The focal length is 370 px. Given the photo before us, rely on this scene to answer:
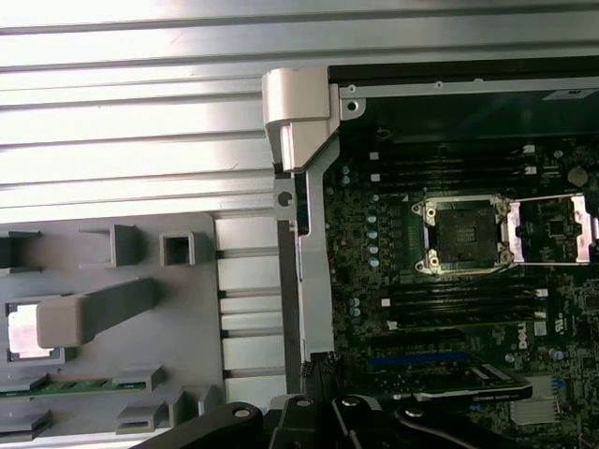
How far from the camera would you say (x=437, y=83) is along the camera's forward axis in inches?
8.18

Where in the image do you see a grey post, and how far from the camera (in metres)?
(93, 312), 0.242 metres

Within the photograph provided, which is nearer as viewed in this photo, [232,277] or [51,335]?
[51,335]

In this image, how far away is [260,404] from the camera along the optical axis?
36.6 cm

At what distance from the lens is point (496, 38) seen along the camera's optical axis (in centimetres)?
37.8

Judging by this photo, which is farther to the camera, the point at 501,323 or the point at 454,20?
the point at 454,20

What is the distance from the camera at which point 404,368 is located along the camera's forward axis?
328 mm

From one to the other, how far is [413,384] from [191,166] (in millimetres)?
285

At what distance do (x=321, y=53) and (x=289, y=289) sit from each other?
0.24 m

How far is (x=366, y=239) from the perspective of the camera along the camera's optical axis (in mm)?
354

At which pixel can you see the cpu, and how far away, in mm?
(20, 336), 343 mm

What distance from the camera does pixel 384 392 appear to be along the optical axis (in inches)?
11.30

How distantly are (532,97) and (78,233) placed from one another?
1.298ft

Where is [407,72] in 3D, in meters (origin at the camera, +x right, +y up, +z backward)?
(0.061, 0.088, -0.207)

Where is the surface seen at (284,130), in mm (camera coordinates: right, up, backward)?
(-8, 57, -213)

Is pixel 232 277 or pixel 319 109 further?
pixel 232 277

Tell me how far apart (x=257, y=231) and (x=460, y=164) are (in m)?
0.21

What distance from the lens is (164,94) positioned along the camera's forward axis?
37.4 centimetres

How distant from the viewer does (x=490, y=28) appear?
0.38 metres
